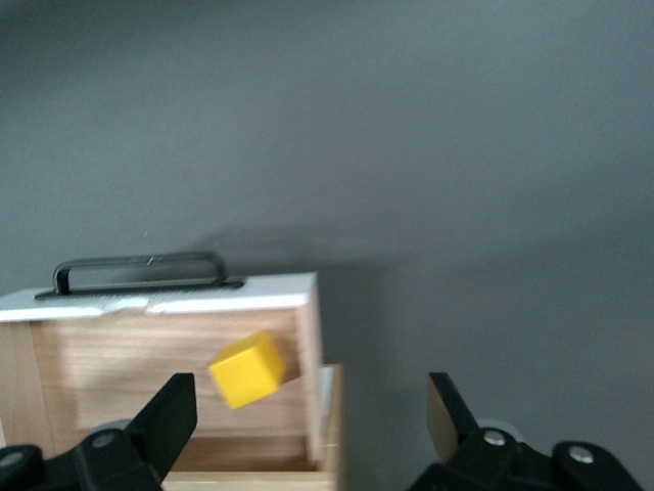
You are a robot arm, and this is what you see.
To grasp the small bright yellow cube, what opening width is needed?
Approx. 6.9 centimeters.
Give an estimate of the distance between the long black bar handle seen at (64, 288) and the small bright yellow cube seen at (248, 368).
Approx. 21.9 centimeters.
